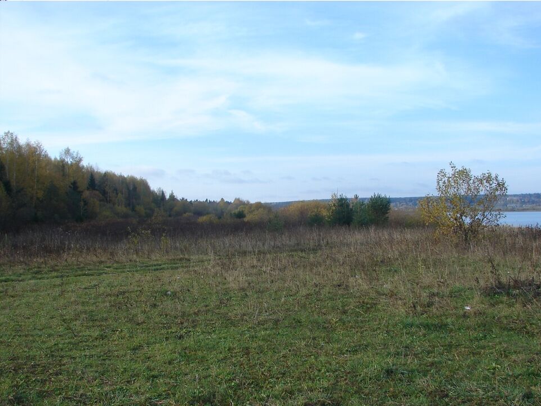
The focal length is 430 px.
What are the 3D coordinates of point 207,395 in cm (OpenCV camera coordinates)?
(-60, 184, 407)

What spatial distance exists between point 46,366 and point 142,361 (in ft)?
3.56

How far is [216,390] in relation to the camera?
416 centimetres

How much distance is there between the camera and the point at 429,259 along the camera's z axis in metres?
11.5

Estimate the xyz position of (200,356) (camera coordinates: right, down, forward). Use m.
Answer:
(-0.86, 1.87, 5.19)

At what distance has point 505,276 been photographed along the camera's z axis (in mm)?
8365

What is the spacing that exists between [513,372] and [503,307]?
2731 mm

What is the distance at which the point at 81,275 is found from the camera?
12225mm

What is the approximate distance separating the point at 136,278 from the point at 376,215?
69.1 ft

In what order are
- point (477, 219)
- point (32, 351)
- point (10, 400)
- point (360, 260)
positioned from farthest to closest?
1. point (477, 219)
2. point (360, 260)
3. point (32, 351)
4. point (10, 400)

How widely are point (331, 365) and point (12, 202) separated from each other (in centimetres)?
4129

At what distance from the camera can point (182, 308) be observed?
24.9ft

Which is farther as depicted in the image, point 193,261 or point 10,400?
point 193,261

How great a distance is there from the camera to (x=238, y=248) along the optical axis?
16.4 m

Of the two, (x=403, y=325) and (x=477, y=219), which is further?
(x=477, y=219)

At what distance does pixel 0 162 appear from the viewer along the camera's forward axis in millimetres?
42713

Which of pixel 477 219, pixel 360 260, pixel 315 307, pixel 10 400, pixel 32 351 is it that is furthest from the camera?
pixel 477 219

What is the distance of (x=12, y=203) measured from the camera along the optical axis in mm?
37213

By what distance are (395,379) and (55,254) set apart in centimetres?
1395

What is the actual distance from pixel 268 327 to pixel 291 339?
640mm

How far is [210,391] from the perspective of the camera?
415cm

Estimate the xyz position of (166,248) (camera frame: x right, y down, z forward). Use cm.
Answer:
(-403, 178, 1641)

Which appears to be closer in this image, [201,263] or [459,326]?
[459,326]
